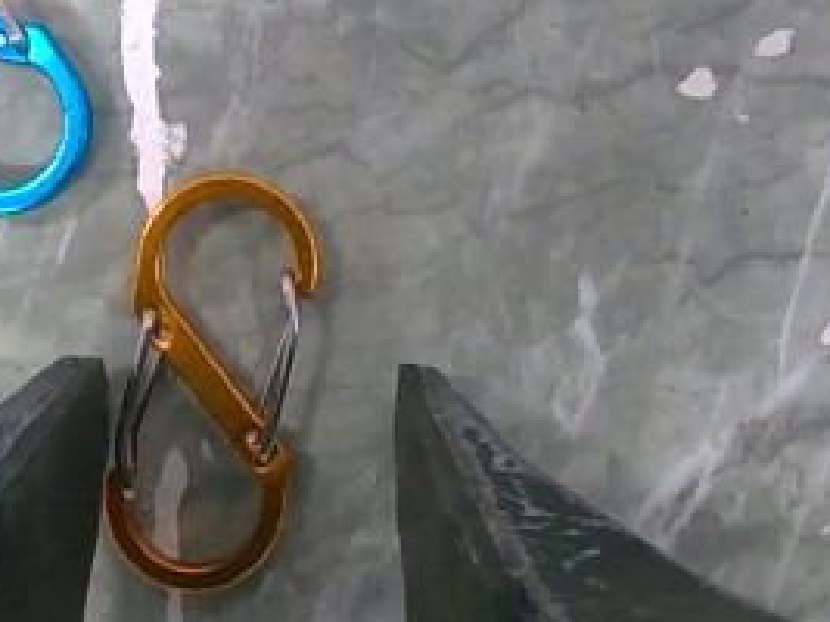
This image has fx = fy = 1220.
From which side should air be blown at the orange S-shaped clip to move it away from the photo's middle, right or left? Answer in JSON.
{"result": "right"}
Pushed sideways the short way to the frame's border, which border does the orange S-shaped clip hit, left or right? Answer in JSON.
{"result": "left"}
